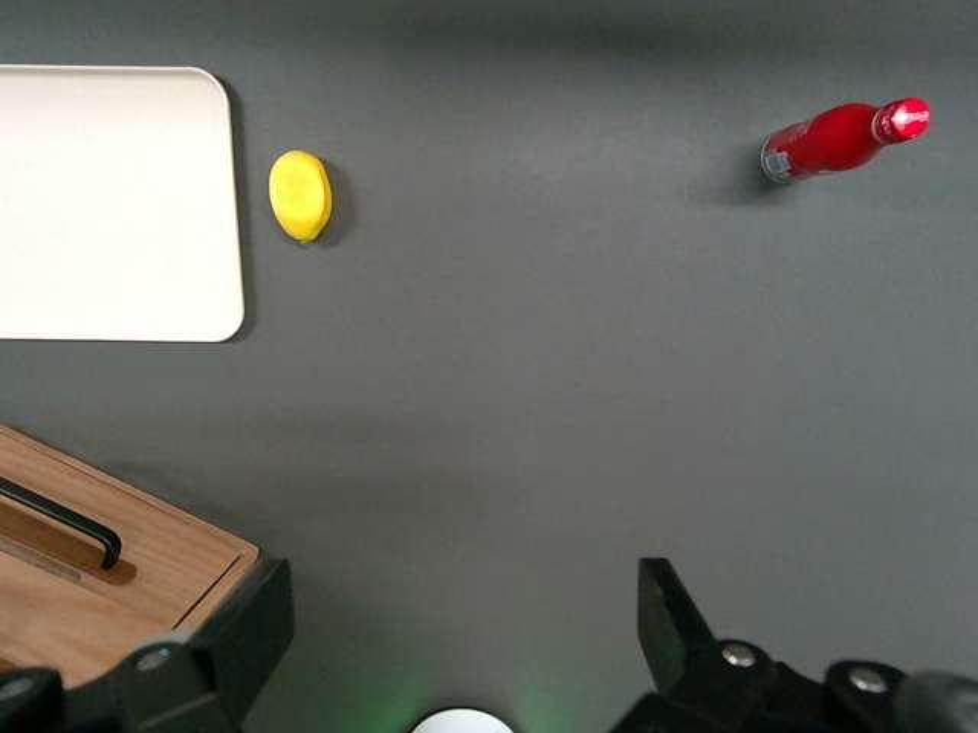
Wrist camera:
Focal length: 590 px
A ruler laid along the lemon would read about 3.2 in.
The handle at (11, 489) has a depth from the camera of 20.8 in.
In reality, the lemon is 2.2 in wide.
